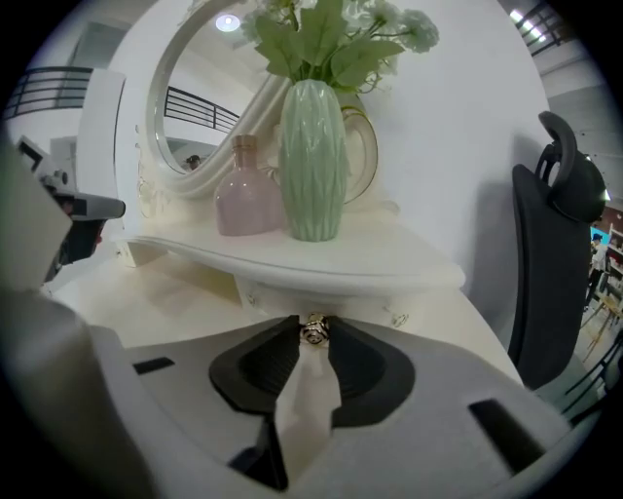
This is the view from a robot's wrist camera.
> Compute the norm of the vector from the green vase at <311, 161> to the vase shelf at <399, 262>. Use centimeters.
About 8.8 cm apart.
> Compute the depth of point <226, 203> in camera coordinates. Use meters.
Maybe 0.136 m.
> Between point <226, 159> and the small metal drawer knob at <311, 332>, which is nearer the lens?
Closer: the small metal drawer knob at <311, 332>
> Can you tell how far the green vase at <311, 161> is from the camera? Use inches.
I'd say 3.6 in.
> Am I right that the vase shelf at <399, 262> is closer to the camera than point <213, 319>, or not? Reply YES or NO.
YES.
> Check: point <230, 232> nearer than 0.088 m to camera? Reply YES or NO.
NO.
